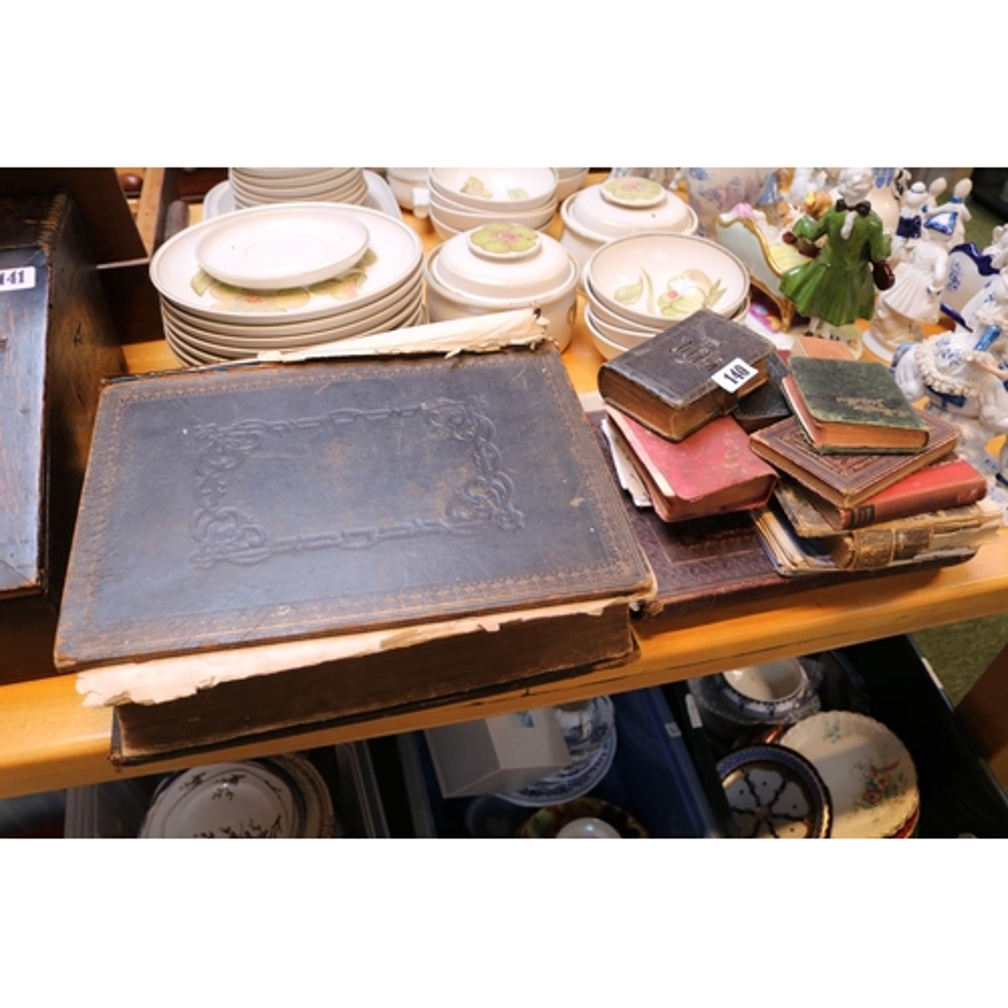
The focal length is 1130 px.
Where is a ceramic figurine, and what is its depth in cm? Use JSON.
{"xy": [839, 259], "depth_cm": 99.3}
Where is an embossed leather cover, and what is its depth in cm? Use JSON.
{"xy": [339, 505], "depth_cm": 78.6}
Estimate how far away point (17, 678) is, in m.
0.797
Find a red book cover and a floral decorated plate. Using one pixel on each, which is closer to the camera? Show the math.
Red book cover: pixel (696, 468), depth: about 81.3 cm
Floral decorated plate: pixel (289, 301), depth: about 92.5 cm
Comparison: 81.3 < 92.5
Closer to the camera: red book cover
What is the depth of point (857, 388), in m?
0.837
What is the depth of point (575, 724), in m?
1.200
